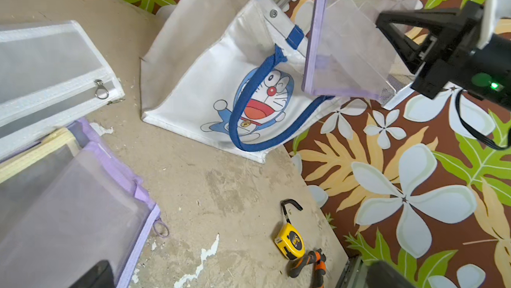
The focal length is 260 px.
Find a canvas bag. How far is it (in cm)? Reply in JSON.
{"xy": [221, 37], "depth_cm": 34.1}
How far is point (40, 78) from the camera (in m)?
0.273
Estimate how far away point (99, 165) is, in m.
0.297
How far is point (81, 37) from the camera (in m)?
0.331
